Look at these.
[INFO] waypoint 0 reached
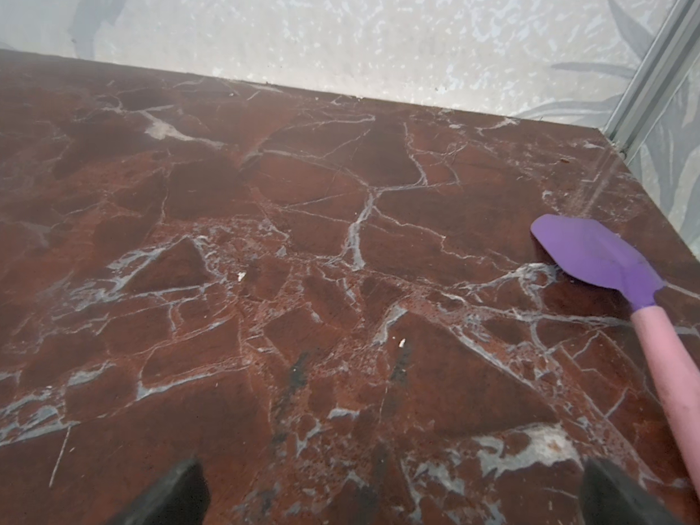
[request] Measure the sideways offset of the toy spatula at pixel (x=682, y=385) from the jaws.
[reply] Laterally, the toy spatula at pixel (x=682, y=385) lies away from the gripper tips by 0.151m right.
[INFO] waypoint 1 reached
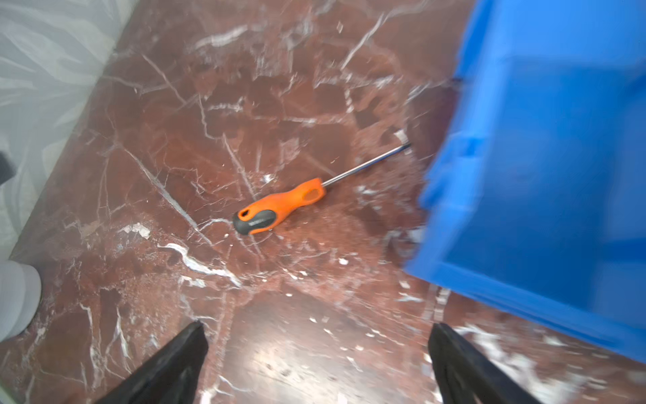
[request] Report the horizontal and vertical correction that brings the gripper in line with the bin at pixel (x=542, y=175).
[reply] Aligning the claw with the bin at pixel (x=542, y=175) in the gripper frame takes 0.205m right and 0.017m up.
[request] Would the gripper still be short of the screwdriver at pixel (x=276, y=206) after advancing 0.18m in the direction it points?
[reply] no
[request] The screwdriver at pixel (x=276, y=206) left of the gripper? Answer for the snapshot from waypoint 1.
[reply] yes
